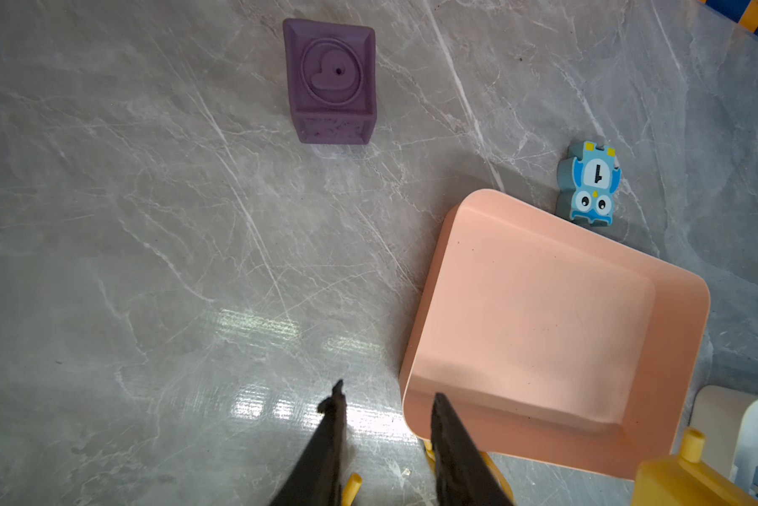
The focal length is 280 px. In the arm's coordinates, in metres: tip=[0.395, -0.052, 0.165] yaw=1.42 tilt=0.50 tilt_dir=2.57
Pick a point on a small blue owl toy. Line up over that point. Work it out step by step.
Small blue owl toy: pixel (591, 184)
Going straight down, the gripper lands at: (355, 310)
Offset right in the picture ≈ 0.217 m
Offset up in the picture ≈ 0.104 m
Picture right, in the arm's axes = (cos(yaw), sin(yaw)) = (cos(1.42), sin(1.42)) = (0.150, 0.989)
Picture up, in the arm's axes = (-sin(yaw), cos(yaw)) = (-0.989, 0.150)
Move = offset right · picture right + offset up · picture up = 0.217 · (0.150, 0.989) + 0.104 · (-0.989, 0.150) = (-0.070, 0.230) m
Target = tip + move = (0.395, -0.052) + (-0.070, 0.230) = (0.325, 0.178) m
Length of the move = √((-0.070)² + 0.230²) = 0.240 m
Lined up already (within 0.02 m)? 0.240 ≥ 0.02, so no
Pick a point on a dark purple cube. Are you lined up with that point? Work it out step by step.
Dark purple cube: pixel (332, 79)
Going straight down, the gripper lands at: (355, 310)
Offset right in the picture ≈ -0.018 m
Offset up in the picture ≈ 0.150 m
Picture right, in the arm's axes = (cos(yaw), sin(yaw)) = (cos(1.42), sin(1.42)) = (0.150, 0.989)
Picture up, in the arm's axes = (-sin(yaw), cos(yaw)) = (-0.989, 0.150)
Move = offset right · picture right + offset up · picture up = -0.018 · (0.150, 0.989) + 0.150 · (-0.989, 0.150) = (-0.151, 0.005) m
Target = tip + move = (0.395, -0.052) + (-0.151, 0.005) = (0.244, -0.047) m
Length of the move = √((-0.151)² + 0.005²) = 0.151 m
Lined up (within 0.02 m)? 0.151 ≥ 0.02, so no
